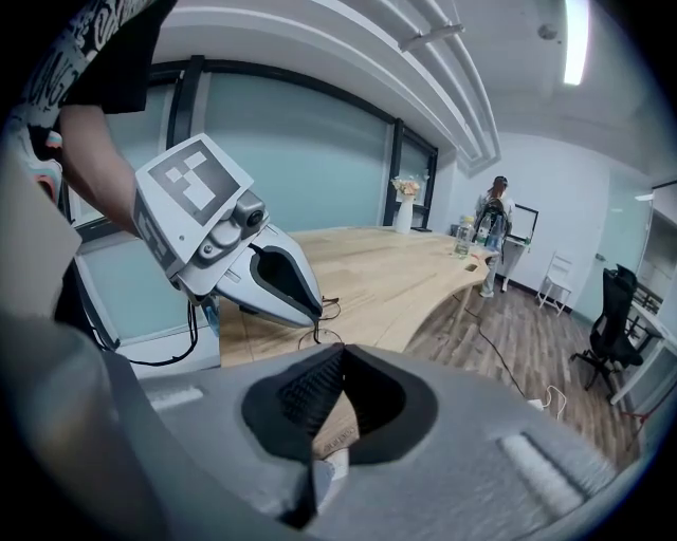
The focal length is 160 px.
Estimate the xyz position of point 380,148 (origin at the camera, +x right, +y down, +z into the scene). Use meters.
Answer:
(0.346, -1.051, 1.191)

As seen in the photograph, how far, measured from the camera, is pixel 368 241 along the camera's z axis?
25.90 inches

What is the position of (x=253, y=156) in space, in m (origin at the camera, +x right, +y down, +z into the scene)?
(-0.462, -0.588, 0.682)

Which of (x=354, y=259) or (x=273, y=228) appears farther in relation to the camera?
(x=354, y=259)

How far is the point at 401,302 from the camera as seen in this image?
0.27 meters

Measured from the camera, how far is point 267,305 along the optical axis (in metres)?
0.13

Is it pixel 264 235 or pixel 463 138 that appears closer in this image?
pixel 264 235

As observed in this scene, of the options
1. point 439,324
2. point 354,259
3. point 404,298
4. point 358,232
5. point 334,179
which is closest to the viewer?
point 404,298

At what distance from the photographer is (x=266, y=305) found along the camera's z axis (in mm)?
131

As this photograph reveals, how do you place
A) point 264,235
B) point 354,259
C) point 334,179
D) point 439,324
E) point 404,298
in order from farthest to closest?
point 439,324 > point 334,179 > point 354,259 > point 404,298 > point 264,235

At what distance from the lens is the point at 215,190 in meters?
0.10

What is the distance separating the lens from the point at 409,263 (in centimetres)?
45.7

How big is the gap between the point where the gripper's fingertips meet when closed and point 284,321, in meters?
0.06

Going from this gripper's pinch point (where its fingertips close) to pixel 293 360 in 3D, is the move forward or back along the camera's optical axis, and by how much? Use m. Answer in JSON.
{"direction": "back", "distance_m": 0.031}

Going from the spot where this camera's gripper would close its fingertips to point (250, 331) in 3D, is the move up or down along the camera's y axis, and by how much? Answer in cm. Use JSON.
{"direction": "down", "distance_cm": 2.7}

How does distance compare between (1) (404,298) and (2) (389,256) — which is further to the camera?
(2) (389,256)

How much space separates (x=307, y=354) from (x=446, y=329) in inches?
66.85

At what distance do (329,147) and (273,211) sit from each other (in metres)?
0.57

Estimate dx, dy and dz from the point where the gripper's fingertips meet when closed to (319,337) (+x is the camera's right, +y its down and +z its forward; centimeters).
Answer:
(-1.9, 3.3, 8.1)

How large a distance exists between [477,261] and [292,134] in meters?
1.15

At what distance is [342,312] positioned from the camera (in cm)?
23.9

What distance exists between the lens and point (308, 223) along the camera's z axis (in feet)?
3.49

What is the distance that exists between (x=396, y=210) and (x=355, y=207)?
0.54m

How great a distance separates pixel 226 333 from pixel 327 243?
1.502 feet

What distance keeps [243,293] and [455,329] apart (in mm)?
1777

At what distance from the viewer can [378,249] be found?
1.843 feet

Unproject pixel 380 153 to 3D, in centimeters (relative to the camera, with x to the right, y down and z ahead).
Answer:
(34.8, -101.1, 121.6)
